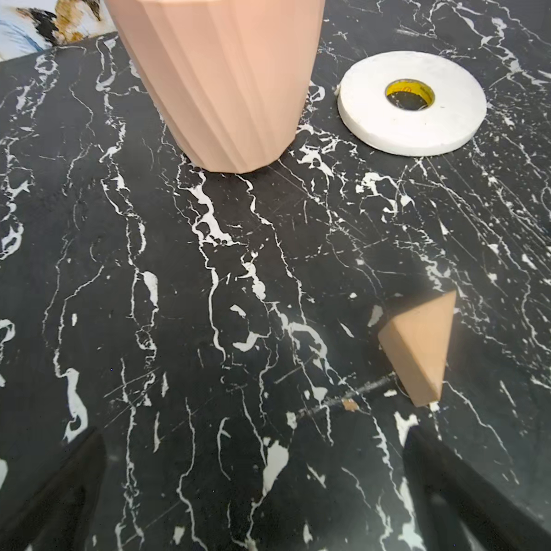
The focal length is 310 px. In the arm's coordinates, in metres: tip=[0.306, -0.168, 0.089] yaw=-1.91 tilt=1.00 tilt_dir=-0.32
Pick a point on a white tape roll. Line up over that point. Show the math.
White tape roll: at (432, 131)
Going straight down, the gripper lands at: (263, 450)
Gap right in the image ≈ 0.140 m
Gap up in the image ≈ 0.206 m
Image right, in the arm's axes = (cos(yaw), sin(yaw)) = (cos(-1.91), sin(-1.91)) = (-0.333, -0.943)
Image up, in the arm's axes = (-sin(yaw), cos(yaw)) = (0.943, -0.333)
Move = gap right × image right + gap up × image up = 0.140 × (-0.333, -0.943) + 0.206 × (0.943, -0.333) = (0.148, -0.201) m
New position = tip + move = (0.306, -0.168) + (0.148, -0.201) = (0.454, -0.369) m
Distance to move = √(0.148² + (-0.201)²) = 0.250 m
Lined up before moving (within 0.02 m)? 0.250 ≥ 0.02, so no
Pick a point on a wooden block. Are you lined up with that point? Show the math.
Wooden block: at (413, 337)
Going straight down, the gripper lands at: (263, 450)
Gap right in the image ≈ 0.078 m
Gap up in the image ≈ 0.044 m
Image right, in the arm's axes = (cos(yaw), sin(yaw)) = (cos(-1.91), sin(-1.91)) = (-0.333, -0.943)
Image up, in the arm's axes = (-sin(yaw), cos(yaw)) = (0.943, -0.333)
Move = gap right × image right + gap up × image up = 0.078 × (-0.333, -0.943) + 0.044 × (0.943, -0.333) = (0.016, -0.088) m
New position = tip + move = (0.306, -0.168) + (0.016, -0.088) = (0.322, -0.256) m
Distance to move = √(0.016² + (-0.088)²) = 0.089 m
Lined up (within 0.02 m)? 0.089 ≥ 0.02, so no
